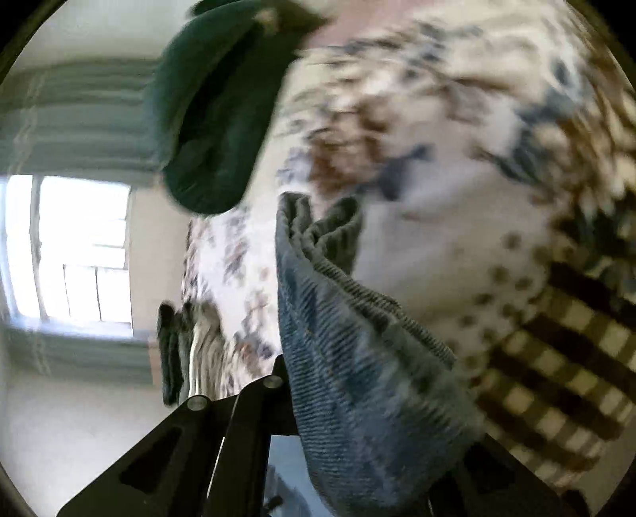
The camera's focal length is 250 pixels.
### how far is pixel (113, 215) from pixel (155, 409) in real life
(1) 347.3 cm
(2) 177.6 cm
2

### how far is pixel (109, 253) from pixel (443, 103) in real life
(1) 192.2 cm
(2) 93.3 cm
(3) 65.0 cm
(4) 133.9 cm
1

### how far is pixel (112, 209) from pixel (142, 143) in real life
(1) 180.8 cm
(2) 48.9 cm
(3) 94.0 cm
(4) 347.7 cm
2

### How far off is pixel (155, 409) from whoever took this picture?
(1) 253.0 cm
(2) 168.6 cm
2

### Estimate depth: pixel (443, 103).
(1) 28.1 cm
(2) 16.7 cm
2

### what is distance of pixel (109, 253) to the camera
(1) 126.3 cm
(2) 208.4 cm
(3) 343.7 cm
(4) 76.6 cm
1

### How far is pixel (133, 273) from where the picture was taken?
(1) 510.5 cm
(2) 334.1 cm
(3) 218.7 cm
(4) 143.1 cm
4

